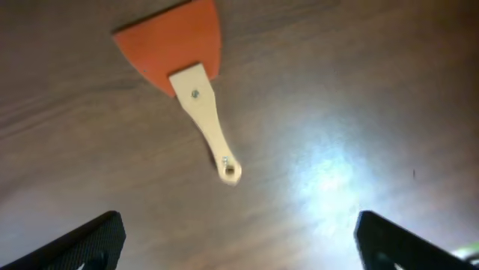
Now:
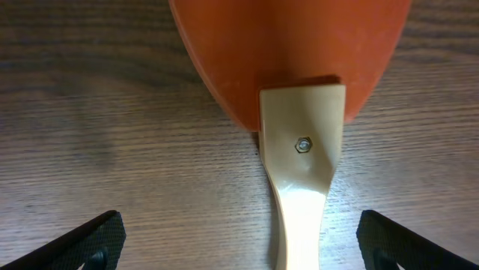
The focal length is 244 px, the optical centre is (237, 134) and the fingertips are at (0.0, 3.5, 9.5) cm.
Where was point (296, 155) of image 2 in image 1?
[194, 100]
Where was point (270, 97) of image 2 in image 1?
[172, 78]
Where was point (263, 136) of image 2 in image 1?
[178, 96]
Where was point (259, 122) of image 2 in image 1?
[174, 91]
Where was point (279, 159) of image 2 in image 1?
[189, 104]
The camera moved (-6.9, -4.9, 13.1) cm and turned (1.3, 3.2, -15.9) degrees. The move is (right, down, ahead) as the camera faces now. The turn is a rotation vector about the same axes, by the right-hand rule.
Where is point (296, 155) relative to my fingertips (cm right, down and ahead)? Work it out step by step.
Match in image 1: (194, 100)
Lens distortion: small
Without the rotation = (194, 100) rotated by (-1.3, -3.2, 15.9) degrees = (190, 93)
Shift in x = 190 − 296 = -106 px
Pixels from centre = 190 − 237 = -47 px
Depth = (focal length × move right − pixels from centre × move ahead) / shift = (244 × (-6.9) − (-47) × 13.1) / (-106) = (-1683.6 − (-615.7)) / (-106) = -1067.9 / (-106) = 10.1 cm
Right of the camera = (x − centre x) × depth / focal length = (296 − 237) × 10.1 / 244 = 2.4 cm
Down from the camera = (y − centre y) × depth / focal length = (155 − 134) × 10.1 / 244 = 0.9 cm
From the fingertips = (right, down, depth) − fingertips = (2.4, 0.9, 10.1) − (0.0, 3.5, 9.5) = (2.4, -2.6, 0.6) cm
Between the fingers? no
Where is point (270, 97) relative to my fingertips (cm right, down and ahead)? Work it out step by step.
Match in image 1: (172, 78)
Lens distortion: small
Without the rotation = (172, 78) rotated by (-1.3, -3.2, 15.9) degrees = (175, 65)
Shift in x = 175 − 270 = -95 px
Pixels from centre = 175 − 237 = -62 px
Depth = (focal length × move right − pixels from centre × move ahead) / shift = (244 × (-6.9) − (-62) × 13.1) / (-95) = (-1683.6 − (-812.2)) / (-95) = -871.4 / (-95) = 9.2 cm
Right of the camera = (x − centre x) × depth / focal length = (270 − 237) × 9.2 / 244 = 1.2 cm
Down from the camera = (y − centre y) × depth / focal length = (97 − 134) × 9.2 / 244 = -1.4 cm
From the fingertips = (right, down, depth) − fingertips = (1.2, -1.4, 9.2) − (0.0, 3.5, 9.5) = (1.2, -4.9, -0.3) cm
Between the fingers? no
